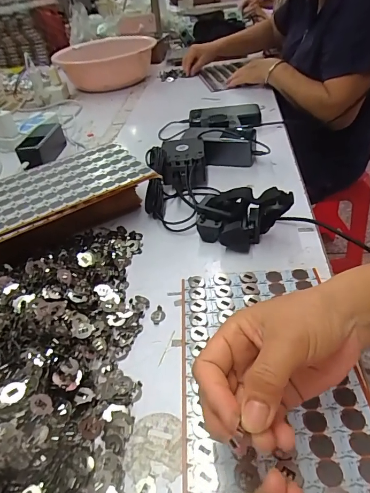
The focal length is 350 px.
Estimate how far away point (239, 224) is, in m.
0.41
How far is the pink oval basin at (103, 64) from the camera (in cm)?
121.2
